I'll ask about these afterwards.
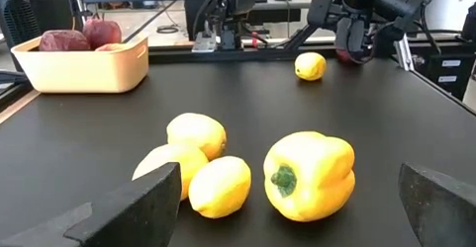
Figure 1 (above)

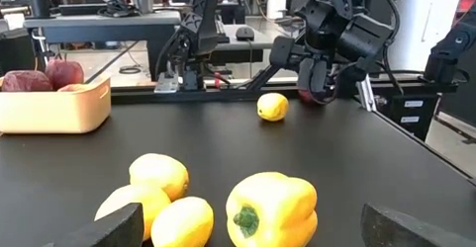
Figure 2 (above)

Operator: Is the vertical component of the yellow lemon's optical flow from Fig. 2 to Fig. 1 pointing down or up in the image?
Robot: up
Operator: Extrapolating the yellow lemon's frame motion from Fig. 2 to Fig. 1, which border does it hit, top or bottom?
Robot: top
